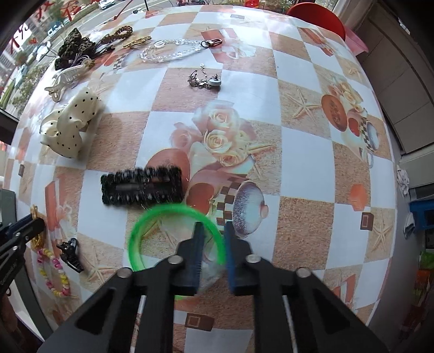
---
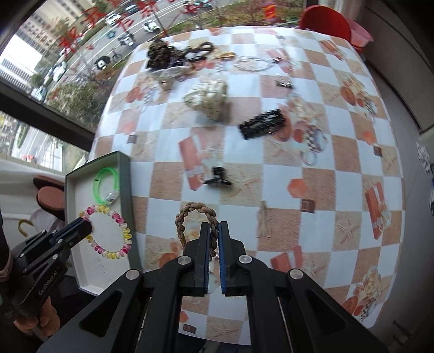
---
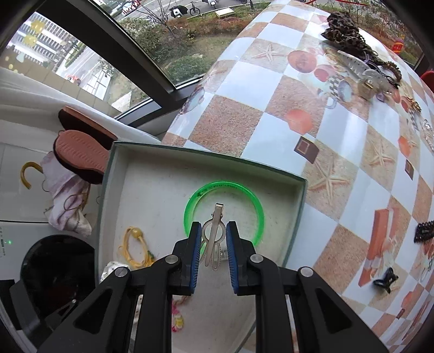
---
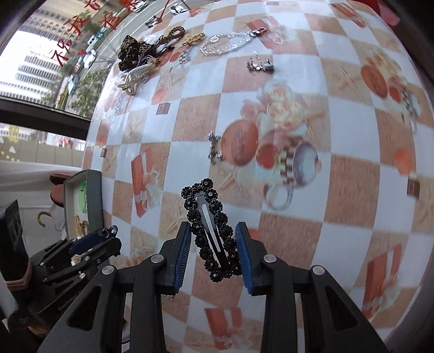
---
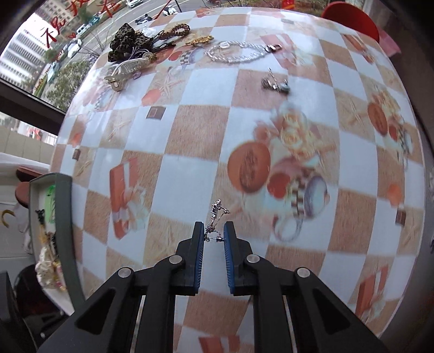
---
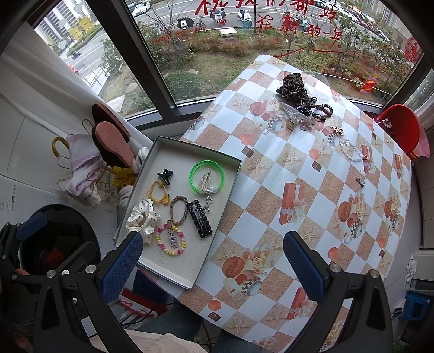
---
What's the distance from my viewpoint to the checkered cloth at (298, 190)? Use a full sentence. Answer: The distance between the lens and the checkered cloth at (298, 190) is 34.7 cm.
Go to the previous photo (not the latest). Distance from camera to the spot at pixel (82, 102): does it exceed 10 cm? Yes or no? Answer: yes
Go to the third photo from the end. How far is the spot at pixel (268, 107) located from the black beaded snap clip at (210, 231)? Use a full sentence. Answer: Measured point to point, the spot at pixel (268, 107) and the black beaded snap clip at (210, 231) are 14.1 cm apart.
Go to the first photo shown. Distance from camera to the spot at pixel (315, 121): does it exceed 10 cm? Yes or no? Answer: yes
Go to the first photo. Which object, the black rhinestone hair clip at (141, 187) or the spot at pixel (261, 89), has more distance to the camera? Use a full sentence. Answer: From the camera's viewpoint, the farther of the black rhinestone hair clip at (141, 187) and the spot at pixel (261, 89) is the spot at pixel (261, 89).
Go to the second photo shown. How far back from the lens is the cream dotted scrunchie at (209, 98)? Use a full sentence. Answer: From the lens, the cream dotted scrunchie at (209, 98) is about 24.1 cm away.
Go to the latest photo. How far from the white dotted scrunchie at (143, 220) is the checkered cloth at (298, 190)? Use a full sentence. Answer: The Euclidean distance from the checkered cloth at (298, 190) to the white dotted scrunchie at (143, 220) measures 36.1 cm.
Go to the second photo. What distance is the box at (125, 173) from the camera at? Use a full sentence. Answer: In camera coordinates, the box at (125, 173) has a depth of 28.2 cm.
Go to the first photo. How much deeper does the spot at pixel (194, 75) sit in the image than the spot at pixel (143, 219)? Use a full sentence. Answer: Taking the spot at pixel (143, 219) as the reference, the spot at pixel (194, 75) is farther away by 2.4 cm.
